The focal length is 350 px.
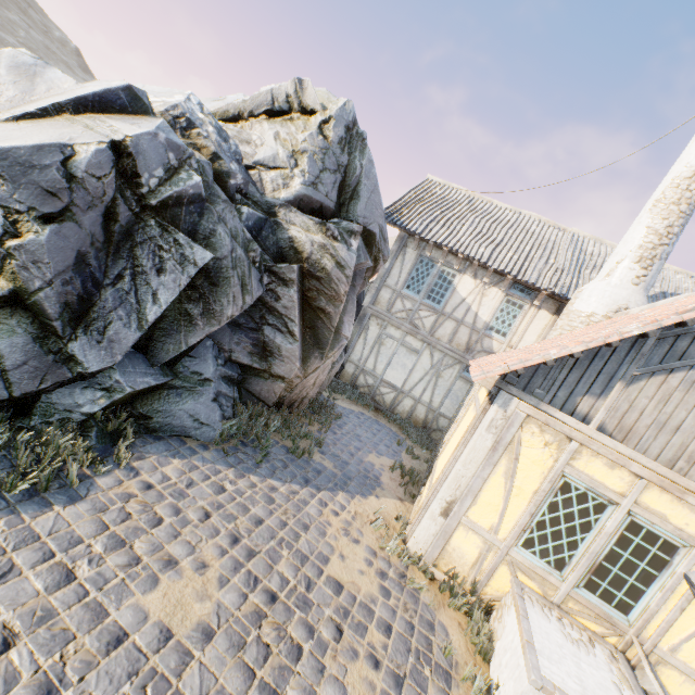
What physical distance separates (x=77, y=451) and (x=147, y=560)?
1.65 metres

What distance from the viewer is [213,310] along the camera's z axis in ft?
19.1

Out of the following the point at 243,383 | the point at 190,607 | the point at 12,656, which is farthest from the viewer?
the point at 243,383

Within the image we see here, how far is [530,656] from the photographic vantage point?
3639 millimetres

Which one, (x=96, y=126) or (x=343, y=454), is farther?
(x=343, y=454)

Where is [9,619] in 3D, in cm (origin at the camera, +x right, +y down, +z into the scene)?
(-250, 201, 257)

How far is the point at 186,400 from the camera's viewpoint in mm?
5727

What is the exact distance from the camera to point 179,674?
108 inches

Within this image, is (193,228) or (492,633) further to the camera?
(193,228)

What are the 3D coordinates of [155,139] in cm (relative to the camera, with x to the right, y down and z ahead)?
(-285, -309, 516)

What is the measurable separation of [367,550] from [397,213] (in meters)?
10.3

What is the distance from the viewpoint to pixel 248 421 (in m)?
6.46

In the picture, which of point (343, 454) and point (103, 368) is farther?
point (343, 454)

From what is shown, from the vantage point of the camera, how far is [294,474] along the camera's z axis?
20.0 ft

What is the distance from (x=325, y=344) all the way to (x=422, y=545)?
14.8 ft

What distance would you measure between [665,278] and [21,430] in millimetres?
16341

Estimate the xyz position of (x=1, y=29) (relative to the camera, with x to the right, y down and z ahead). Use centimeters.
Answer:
(-4544, -4173, 4566)

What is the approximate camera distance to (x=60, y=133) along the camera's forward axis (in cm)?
449

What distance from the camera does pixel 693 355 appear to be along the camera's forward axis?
4.35m

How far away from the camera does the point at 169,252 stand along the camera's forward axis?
5203 mm

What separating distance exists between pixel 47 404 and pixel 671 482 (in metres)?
7.89

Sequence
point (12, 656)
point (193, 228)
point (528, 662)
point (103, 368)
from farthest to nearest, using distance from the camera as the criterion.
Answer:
point (193, 228), point (103, 368), point (528, 662), point (12, 656)

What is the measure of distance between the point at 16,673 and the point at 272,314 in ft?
18.4
